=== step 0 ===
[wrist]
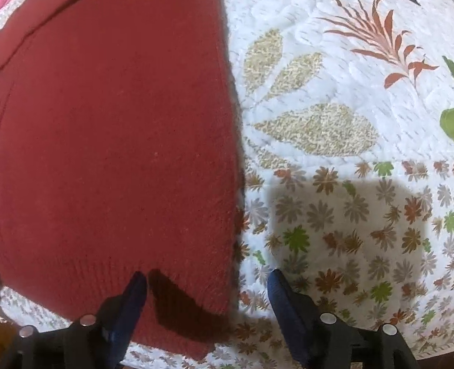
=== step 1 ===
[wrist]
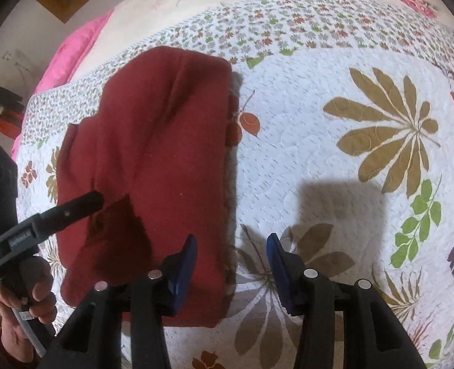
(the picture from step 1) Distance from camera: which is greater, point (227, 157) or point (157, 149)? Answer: point (227, 157)
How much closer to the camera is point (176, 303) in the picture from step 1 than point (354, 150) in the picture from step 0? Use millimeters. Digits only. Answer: 48
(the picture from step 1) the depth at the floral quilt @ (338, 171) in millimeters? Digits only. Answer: 159
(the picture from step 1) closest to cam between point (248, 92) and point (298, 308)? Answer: point (298, 308)
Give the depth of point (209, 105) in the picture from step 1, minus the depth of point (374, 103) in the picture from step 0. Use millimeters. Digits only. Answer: 62
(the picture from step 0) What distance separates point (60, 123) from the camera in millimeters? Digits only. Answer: 159
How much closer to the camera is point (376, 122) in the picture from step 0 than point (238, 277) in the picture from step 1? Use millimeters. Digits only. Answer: 72
